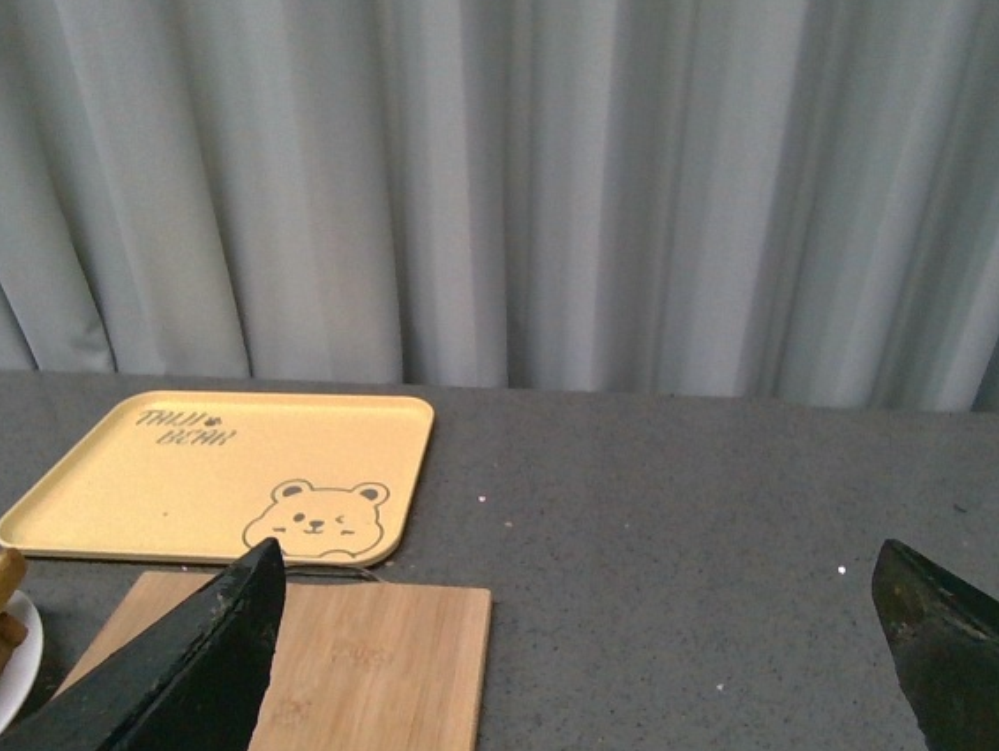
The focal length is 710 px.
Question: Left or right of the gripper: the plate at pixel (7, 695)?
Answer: Going by the photo, left.

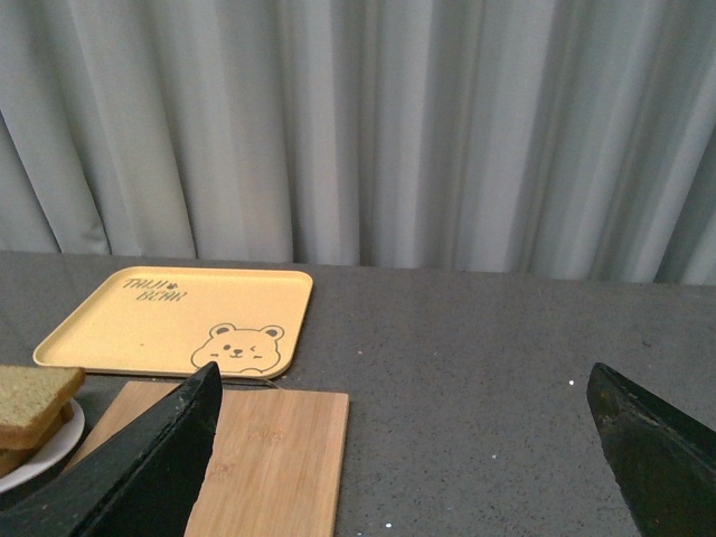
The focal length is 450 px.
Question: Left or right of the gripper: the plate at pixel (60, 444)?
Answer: Going by the photo, left.

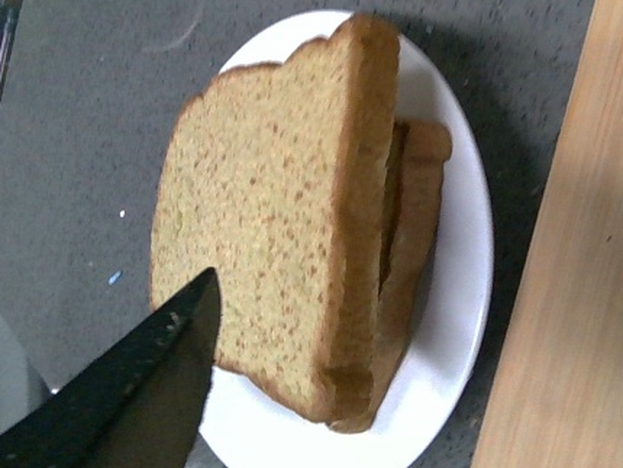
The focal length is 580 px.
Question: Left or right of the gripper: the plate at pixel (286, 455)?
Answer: Going by the photo, left.

